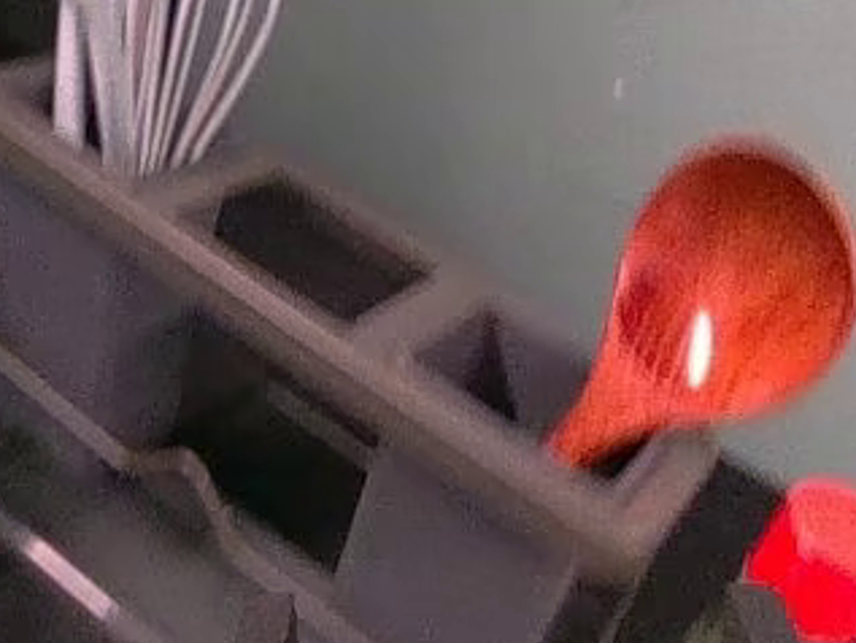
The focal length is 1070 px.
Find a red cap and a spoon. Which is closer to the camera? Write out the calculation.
Red cap: at (833, 552), depth: about 23.0 cm
Spoon: at (738, 282), depth: about 26.2 cm
Comparison: 23.0 < 26.2
Closer: red cap
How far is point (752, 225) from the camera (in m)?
0.257
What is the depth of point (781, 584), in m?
0.235
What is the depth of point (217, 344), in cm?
49.6
